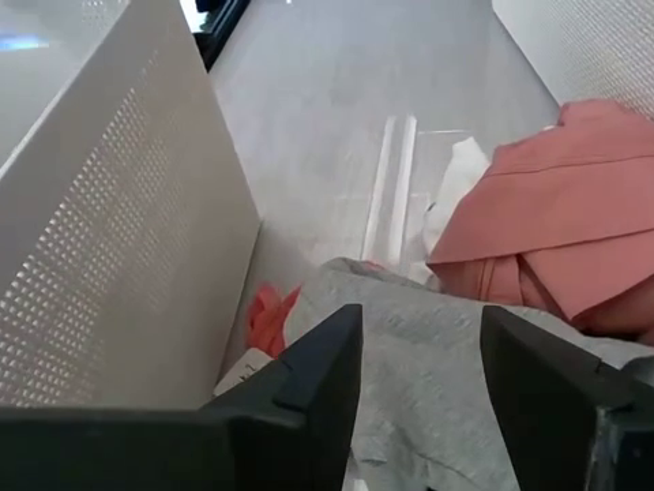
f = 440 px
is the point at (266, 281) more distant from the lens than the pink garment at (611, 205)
yes

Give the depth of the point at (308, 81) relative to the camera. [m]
approx. 0.522 m

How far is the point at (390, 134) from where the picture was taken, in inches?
approx. 16.9 in

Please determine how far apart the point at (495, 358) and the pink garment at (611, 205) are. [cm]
approx. 16.0 cm

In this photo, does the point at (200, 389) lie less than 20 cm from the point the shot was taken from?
no

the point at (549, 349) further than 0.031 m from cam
yes

